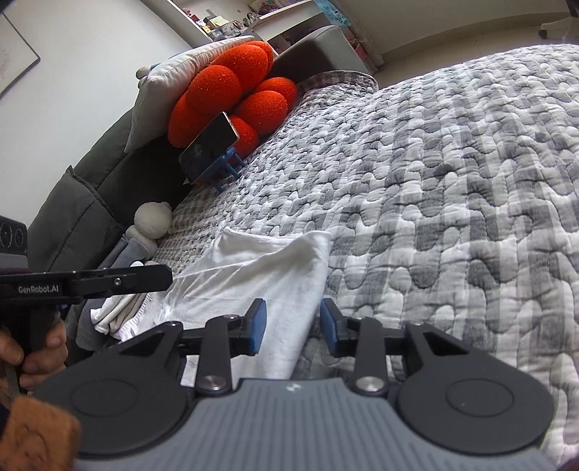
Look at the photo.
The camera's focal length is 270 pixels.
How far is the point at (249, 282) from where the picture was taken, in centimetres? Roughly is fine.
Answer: 22 centimetres.
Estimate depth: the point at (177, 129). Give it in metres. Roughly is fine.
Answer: 0.59 metres.
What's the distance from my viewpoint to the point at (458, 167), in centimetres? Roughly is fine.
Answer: 16 centimetres.
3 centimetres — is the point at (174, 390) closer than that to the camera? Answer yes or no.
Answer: No.
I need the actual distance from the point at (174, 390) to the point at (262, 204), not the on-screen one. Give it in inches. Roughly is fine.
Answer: 11 inches.
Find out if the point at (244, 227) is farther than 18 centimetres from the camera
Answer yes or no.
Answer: Yes.
